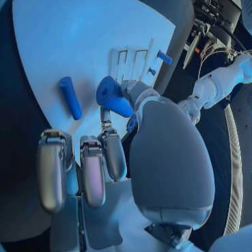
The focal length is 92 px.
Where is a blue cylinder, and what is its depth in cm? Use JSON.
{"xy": [70, 97], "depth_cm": 8.9}
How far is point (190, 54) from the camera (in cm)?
109.2
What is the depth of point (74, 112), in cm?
10.6
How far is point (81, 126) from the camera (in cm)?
15.4
